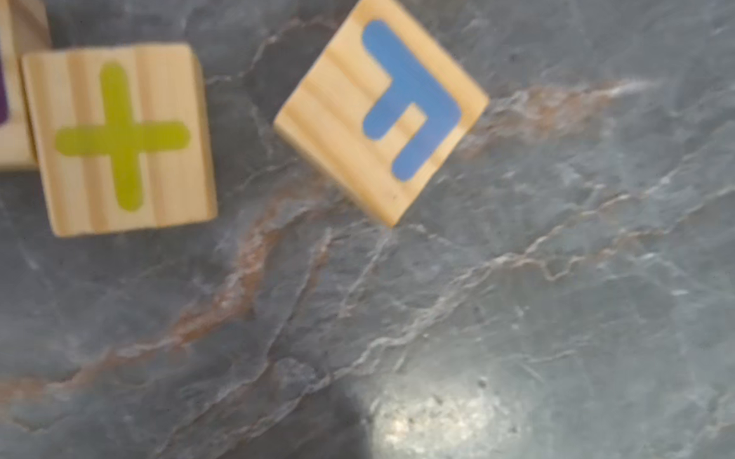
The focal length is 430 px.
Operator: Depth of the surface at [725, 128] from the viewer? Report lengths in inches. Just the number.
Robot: 4.6
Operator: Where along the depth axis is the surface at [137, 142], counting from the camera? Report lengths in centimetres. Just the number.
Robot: 7.3
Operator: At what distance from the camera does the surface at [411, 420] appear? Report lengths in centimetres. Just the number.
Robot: 10.5
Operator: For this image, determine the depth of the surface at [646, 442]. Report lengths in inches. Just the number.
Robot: 4.8
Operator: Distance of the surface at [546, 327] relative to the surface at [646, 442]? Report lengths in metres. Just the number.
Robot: 0.044
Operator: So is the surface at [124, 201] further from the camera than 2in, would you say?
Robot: yes
